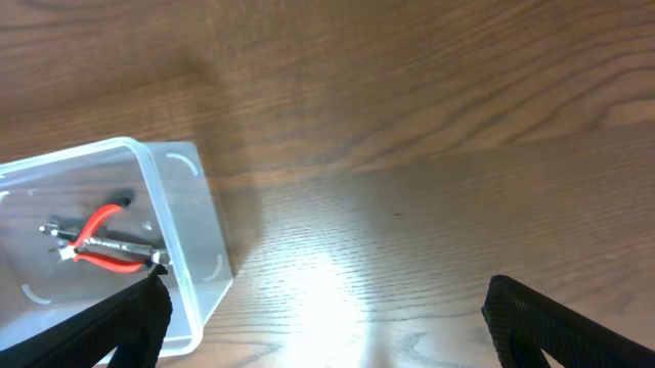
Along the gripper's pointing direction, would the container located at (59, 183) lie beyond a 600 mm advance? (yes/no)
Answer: no
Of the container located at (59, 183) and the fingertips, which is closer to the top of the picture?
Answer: the container located at (59, 183)
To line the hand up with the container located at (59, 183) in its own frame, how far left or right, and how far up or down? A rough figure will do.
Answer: 30 cm left; 8 cm down
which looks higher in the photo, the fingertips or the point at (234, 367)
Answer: the fingertips
